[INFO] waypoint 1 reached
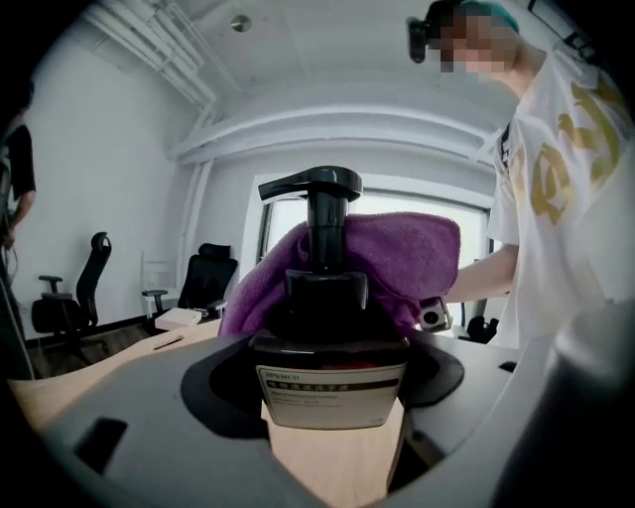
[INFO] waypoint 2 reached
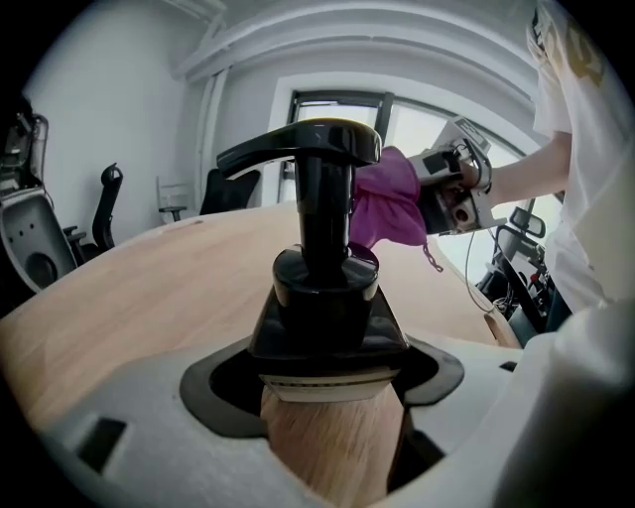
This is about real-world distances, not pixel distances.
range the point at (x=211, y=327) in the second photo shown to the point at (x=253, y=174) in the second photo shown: 54.0 inches.
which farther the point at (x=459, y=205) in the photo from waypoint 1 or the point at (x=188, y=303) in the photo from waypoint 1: The point at (x=459, y=205) in the photo from waypoint 1.
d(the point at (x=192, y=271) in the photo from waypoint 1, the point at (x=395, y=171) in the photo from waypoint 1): 79.3 inches.
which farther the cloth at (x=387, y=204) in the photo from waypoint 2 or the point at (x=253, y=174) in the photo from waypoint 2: The point at (x=253, y=174) in the photo from waypoint 2.
